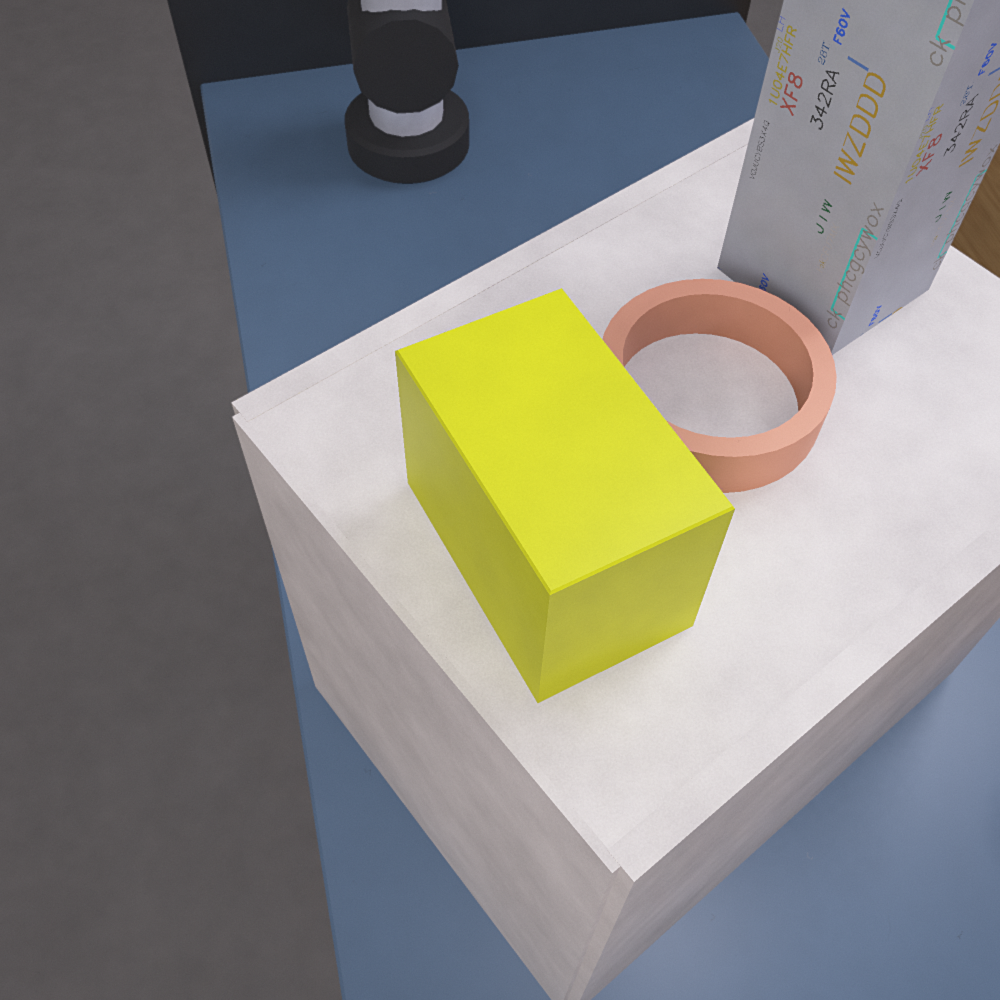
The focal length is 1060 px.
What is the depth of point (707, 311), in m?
0.45
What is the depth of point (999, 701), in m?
0.65
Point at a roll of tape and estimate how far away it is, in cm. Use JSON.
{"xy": [757, 331], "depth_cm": 45.1}
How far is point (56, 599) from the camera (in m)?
1.51
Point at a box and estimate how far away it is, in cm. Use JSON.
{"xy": [557, 490], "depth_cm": 32.0}
